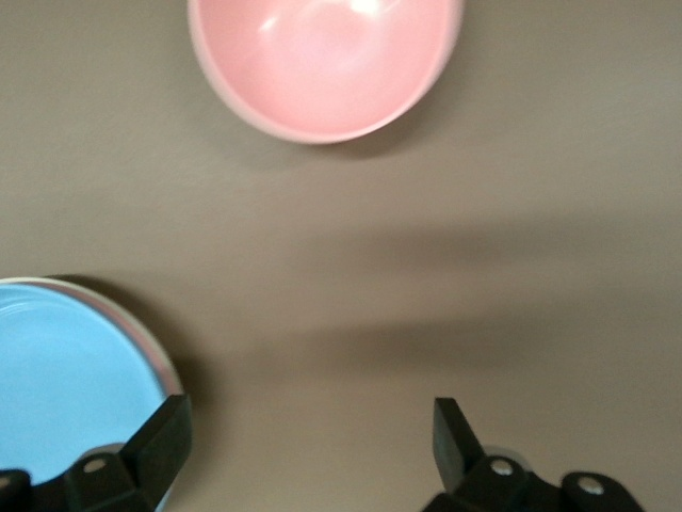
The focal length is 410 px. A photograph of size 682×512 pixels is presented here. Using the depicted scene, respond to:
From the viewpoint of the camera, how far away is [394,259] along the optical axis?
0.939 ft

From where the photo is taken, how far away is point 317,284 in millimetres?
291

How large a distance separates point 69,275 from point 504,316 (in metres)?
0.314

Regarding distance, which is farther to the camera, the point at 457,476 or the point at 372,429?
the point at 372,429

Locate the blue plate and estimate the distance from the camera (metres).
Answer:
(69,389), 0.300 metres

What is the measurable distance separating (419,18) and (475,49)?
56mm

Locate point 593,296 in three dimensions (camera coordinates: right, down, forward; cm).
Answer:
(17.3, 2.7, 28.4)

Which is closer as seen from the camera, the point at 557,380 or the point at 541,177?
the point at 541,177

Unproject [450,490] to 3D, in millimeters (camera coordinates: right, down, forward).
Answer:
(33, 71, 126)

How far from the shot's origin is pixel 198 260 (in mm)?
292

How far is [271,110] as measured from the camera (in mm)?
246

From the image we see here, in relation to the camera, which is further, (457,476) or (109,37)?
(109,37)

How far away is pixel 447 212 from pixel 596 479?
0.658 feet

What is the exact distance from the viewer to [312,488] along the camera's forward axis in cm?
31.7

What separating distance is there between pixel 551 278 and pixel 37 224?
0.364 metres

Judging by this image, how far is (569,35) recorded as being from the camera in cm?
25.9

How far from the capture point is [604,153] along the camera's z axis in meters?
0.269

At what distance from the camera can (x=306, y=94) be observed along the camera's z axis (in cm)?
25.7
